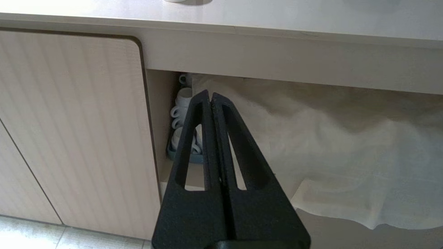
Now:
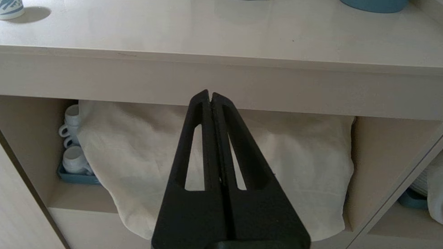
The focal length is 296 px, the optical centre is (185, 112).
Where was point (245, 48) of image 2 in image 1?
[419, 31]
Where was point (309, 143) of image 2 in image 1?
[427, 131]
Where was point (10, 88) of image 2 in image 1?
[177, 64]
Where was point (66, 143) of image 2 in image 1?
[174, 124]
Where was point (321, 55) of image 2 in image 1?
out of view
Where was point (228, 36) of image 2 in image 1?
[394, 21]
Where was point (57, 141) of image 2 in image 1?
[168, 121]
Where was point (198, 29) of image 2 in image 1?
[361, 14]
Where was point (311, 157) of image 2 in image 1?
[427, 145]
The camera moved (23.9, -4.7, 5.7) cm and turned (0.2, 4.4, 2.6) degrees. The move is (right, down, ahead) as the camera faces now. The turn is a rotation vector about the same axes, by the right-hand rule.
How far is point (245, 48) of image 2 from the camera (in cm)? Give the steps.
In image 1: (419, 31)
Lens distortion: small
Corrected for the turn = (419, 31) rotated by (-0.2, -4.4, -2.6) degrees = (380, 27)
Parallax in x = 380 - 245 = 135 px
Pixels from centre = 380 - 185 = 195 px
Depth = (focal length × move right - pixels from centre × move ahead) / parallax = (296 × 23.9 - 195 × 5.7) / 135 = (7074.4 - 1111.5) / 135 = 5962.9 / 135 = 44.2 cm
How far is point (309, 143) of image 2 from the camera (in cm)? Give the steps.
In image 1: (427, 131)
Lens distortion: small
Corrected for the turn = (427, 131) rotated by (-0.2, -4.4, -2.6) degrees = (392, 121)
Parallax in x = 392 - 309 = 83 px
Pixels from centre = 392 - 185 = 207 px
Depth = (focal length × move right - pixels from centre × move ahead) / parallax = (296 × 23.9 - 207 × 5.7) / 83 = (7074.4 - 1179.9) / 83 = 5894.5 / 83 = 71.0 cm
